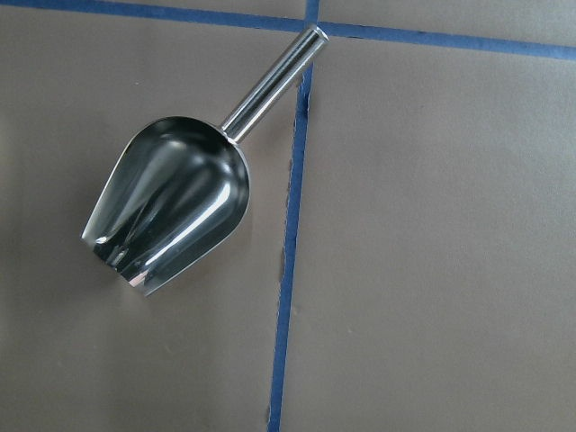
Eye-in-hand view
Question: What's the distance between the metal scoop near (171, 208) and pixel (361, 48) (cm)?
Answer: 19.4 cm.

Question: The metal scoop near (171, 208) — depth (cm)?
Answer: 31.0 cm.

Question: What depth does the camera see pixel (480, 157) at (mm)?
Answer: 339 mm.

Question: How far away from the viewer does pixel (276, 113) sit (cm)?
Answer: 33.3 cm.

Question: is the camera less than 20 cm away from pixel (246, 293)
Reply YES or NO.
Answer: NO.

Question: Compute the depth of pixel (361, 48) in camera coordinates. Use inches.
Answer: 13.0 in.

